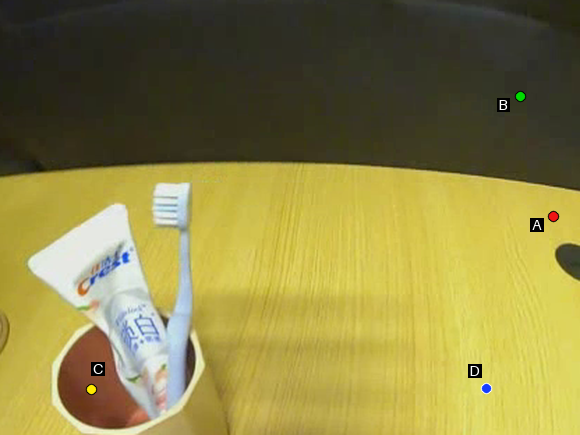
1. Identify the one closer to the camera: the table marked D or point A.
table marked D
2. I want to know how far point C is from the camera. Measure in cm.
19.2
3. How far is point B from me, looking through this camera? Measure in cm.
37.2
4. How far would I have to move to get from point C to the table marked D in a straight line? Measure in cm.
24.7
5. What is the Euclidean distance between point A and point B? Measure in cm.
14.1
